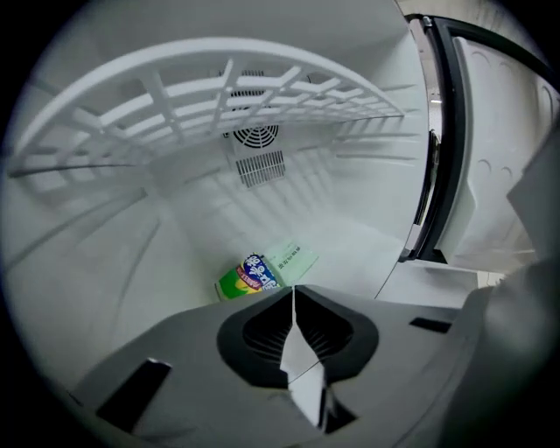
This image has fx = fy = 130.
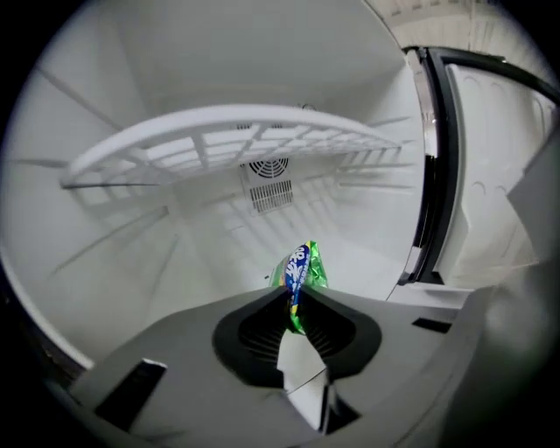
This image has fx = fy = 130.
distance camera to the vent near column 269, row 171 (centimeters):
19.7
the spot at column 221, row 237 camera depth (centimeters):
18.2
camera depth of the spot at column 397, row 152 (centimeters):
19.0
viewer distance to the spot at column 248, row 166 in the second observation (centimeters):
17.7
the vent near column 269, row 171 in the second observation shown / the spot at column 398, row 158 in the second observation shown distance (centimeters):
24.4
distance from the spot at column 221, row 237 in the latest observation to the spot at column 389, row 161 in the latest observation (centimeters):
33.4
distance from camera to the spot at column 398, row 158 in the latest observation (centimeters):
19.3
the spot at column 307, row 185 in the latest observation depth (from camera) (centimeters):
24.4
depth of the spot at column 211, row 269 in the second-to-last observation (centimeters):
19.4
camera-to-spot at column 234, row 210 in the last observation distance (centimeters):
18.4
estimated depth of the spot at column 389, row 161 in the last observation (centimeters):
21.0
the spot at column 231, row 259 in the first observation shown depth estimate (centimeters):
21.8
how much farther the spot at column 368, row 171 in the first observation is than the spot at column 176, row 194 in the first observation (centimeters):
9.3
